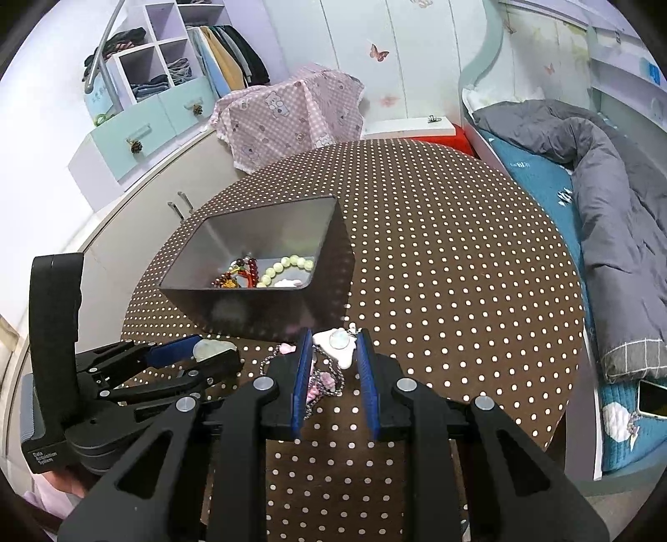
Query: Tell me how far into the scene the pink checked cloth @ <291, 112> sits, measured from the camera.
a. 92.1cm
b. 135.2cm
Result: a
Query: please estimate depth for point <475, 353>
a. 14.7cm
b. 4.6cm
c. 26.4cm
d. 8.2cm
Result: a
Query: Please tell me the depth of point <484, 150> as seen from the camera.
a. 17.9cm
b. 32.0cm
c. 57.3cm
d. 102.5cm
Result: d
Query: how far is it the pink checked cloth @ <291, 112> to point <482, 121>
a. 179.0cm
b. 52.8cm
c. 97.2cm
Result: c
